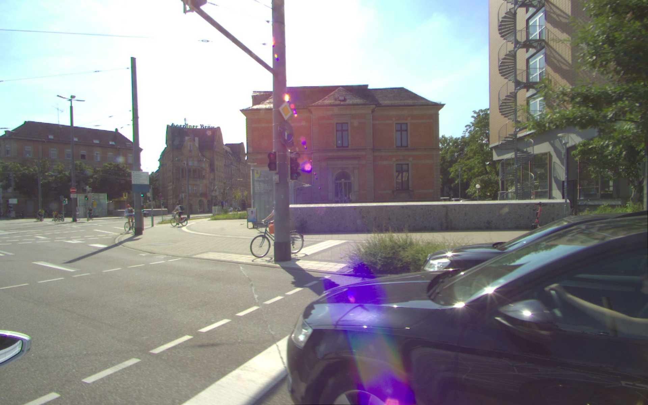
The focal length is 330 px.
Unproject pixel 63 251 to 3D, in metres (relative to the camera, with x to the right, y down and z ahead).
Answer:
(-10.18, 1.62, 12.96)

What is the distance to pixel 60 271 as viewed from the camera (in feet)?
28.8

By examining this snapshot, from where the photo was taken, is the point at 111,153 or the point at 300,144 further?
the point at 111,153

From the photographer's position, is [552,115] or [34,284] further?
[34,284]

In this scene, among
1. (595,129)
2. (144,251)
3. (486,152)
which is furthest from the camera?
(486,152)

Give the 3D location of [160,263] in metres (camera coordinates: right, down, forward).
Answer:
(-4.96, 1.59, 10.02)

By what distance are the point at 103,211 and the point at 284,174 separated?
214 ft

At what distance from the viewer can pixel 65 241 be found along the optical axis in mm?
16803

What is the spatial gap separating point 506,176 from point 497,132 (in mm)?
4985

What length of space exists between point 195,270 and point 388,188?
90.3ft

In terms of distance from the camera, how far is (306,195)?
34454 millimetres

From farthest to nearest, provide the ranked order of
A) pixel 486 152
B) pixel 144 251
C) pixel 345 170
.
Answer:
pixel 486 152 → pixel 345 170 → pixel 144 251

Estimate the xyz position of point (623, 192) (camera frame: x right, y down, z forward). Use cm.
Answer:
(2403, -122, 2661)

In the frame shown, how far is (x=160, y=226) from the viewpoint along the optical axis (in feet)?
87.4

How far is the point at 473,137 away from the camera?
6057cm

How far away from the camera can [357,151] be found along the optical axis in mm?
33371

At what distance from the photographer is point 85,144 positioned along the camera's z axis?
245 feet

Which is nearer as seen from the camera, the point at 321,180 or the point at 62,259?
the point at 62,259

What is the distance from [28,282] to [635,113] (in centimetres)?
1260

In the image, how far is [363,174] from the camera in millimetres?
33529

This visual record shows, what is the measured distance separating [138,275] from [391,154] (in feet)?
95.9

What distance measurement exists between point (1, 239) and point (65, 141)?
6907cm

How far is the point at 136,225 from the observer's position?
799 inches
